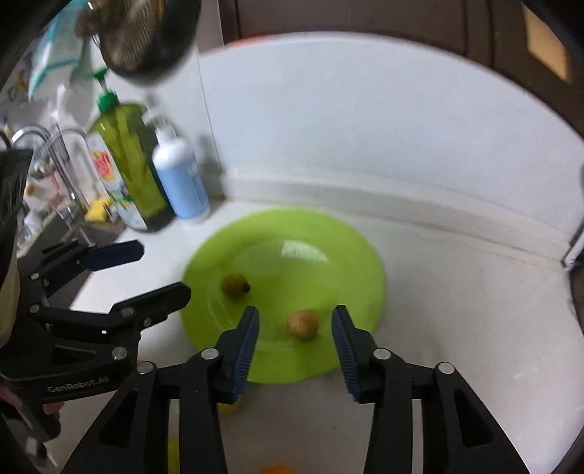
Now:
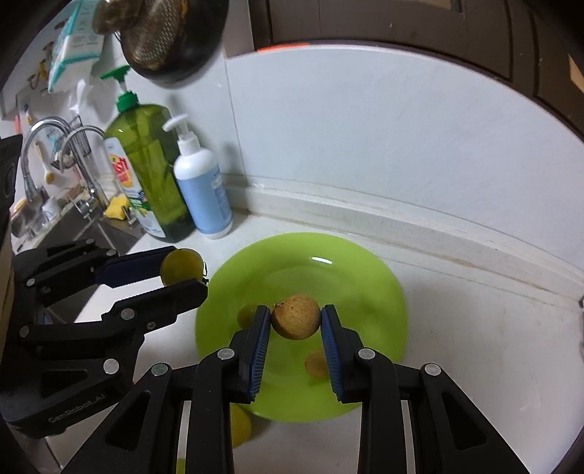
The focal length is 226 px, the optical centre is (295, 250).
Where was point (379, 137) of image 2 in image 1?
[341, 115]
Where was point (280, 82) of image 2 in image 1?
[248, 73]
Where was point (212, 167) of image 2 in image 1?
[188, 155]
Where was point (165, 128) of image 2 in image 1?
[144, 122]
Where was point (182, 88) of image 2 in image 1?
[158, 85]
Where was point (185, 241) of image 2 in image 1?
[166, 230]
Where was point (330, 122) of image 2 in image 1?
[295, 105]
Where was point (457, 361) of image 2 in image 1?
[440, 318]
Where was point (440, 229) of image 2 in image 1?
[408, 196]
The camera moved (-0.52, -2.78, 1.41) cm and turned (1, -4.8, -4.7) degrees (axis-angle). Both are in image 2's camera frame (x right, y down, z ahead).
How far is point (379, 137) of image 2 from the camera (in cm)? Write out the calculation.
In image 1: (341, 115)
Lens distortion: too large to triangulate
Depth ≈ 21.9 cm
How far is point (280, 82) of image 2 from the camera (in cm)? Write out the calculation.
In image 1: (248, 73)
Lens distortion: too large to triangulate
Depth ≈ 21.1 cm
